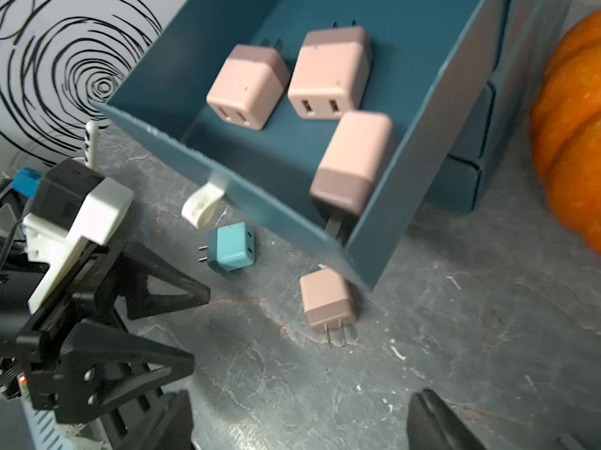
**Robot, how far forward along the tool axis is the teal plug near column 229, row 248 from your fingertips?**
Around 238 mm forward.

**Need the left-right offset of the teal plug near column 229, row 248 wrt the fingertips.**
Best guess: 75 mm left.

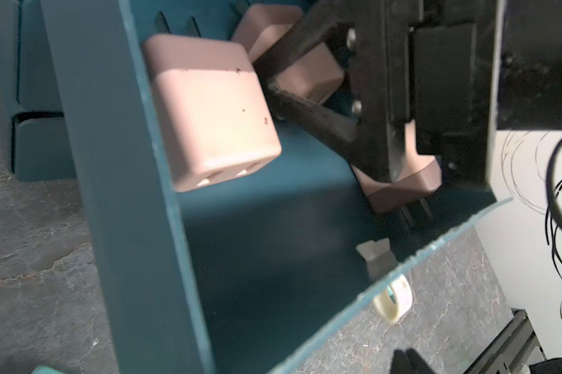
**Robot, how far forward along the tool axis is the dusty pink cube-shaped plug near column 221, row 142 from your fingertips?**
Around 39 mm forward.

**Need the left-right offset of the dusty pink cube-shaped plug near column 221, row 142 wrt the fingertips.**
Best guess: 28 mm left.

